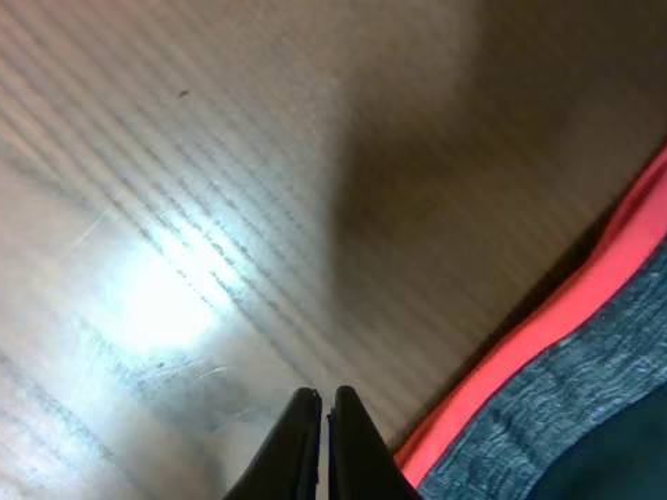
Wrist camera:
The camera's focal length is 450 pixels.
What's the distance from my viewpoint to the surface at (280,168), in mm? 144 mm
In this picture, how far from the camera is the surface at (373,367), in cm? 16.1 cm
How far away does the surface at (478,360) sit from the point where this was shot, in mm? 161 mm
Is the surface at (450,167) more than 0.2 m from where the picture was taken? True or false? False
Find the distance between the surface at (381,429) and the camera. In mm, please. 167 mm
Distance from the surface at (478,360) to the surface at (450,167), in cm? 6.9 cm
